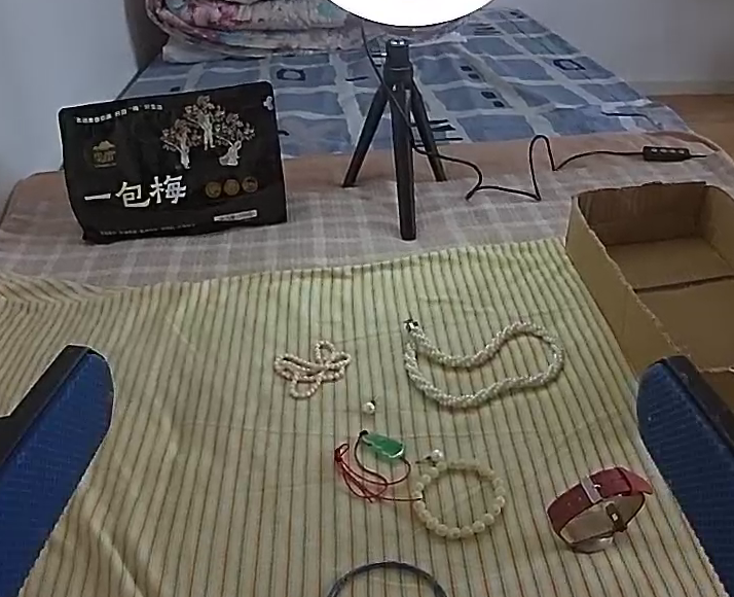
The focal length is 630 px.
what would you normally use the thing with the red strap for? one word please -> timekeeping
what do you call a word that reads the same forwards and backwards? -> a palindrome
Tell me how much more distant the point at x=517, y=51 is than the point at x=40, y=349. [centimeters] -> My estimate is 81.5 cm.
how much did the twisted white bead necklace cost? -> can't tell from the photo
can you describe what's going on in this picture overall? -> a few pieces of jewelry and a watch with a red strap are laid out on a striped cloth, with an open cardboard box off to the right. behind them there's a black package and a small black tripod stand under a bright light. two blue gripper fingers show at the left and right edges.
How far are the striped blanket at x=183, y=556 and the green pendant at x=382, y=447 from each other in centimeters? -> Roughly 14.9 cm.
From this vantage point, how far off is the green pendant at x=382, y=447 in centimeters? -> Maybe 41.9 cm.
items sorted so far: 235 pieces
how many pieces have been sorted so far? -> 235 pieces have been sorted so far.
